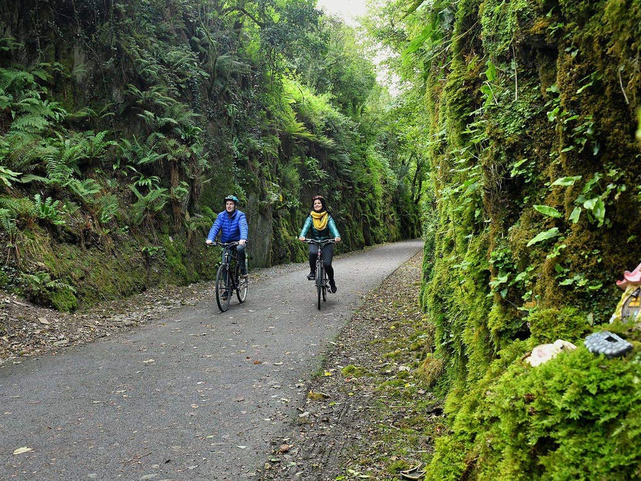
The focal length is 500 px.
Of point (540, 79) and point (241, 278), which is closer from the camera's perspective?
point (540, 79)

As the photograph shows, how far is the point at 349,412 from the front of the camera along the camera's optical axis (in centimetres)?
494

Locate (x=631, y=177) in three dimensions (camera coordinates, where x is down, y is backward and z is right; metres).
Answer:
(-0.32, -2.59, 1.57)

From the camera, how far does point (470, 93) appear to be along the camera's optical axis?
461 centimetres

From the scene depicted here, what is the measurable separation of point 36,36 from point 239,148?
7.18m

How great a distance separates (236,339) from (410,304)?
14.0ft

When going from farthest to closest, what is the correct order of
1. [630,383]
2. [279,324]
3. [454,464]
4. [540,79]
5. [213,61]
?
[213,61], [279,324], [540,79], [454,464], [630,383]

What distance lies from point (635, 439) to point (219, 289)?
8.51 m

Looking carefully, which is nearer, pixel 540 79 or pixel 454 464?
pixel 454 464

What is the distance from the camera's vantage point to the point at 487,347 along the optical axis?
3.67 meters

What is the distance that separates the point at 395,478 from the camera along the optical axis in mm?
3671

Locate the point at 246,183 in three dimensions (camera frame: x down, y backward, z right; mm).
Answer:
(-2049, -17681, -2655)

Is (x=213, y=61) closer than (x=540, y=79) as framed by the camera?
No

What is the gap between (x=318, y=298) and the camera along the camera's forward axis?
992 centimetres

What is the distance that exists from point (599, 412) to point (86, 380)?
18.2ft

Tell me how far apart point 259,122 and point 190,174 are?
607cm

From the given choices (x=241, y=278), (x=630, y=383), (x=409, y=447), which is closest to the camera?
(x=630, y=383)

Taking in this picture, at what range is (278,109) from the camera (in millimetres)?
21315

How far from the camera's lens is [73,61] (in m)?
12.5

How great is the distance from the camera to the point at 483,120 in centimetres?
400

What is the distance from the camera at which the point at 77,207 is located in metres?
10.5

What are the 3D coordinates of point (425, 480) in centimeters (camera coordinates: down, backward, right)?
(142, -298, 62)

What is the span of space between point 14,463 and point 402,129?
81.5ft
